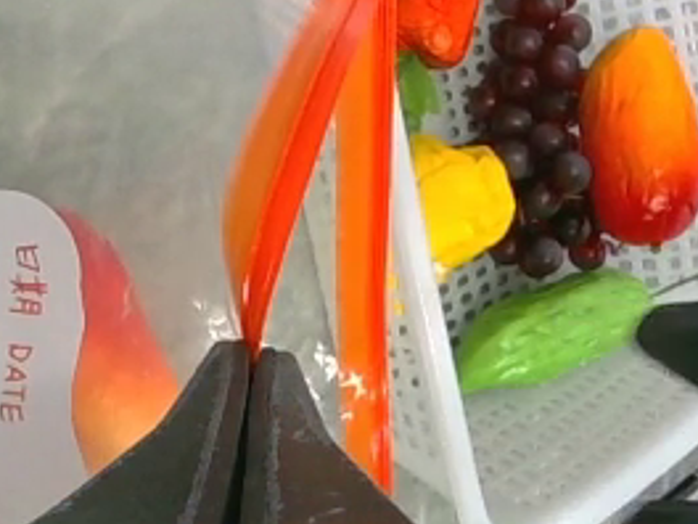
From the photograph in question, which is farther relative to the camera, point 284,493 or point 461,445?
point 461,445

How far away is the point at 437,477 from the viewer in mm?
420

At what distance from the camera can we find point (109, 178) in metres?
0.410

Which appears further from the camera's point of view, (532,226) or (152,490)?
(532,226)

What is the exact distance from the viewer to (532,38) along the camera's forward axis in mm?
528

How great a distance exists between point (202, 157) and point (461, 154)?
11.8cm

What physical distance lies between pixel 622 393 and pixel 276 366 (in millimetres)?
434

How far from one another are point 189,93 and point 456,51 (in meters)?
0.132

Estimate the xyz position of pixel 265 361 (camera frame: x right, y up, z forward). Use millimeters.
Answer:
(-11, -13, 137)

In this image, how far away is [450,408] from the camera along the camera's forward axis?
39.3cm

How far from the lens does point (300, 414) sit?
0.114 m

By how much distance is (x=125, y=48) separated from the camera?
0.416 m

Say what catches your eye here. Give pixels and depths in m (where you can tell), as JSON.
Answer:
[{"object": "yellow bell pepper", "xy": [461, 202], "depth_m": 0.466}, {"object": "orange-red fruit", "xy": [641, 133], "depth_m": 0.502}, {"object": "orange-red zipper", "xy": [300, 112]}, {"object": "cucumber", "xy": [556, 326], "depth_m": 0.529}]

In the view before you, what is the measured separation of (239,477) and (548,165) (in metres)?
0.437

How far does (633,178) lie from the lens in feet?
1.646

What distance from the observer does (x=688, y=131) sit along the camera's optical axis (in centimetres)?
50.7

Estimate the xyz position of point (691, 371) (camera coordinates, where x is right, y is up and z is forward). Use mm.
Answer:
(82, -26, 254)
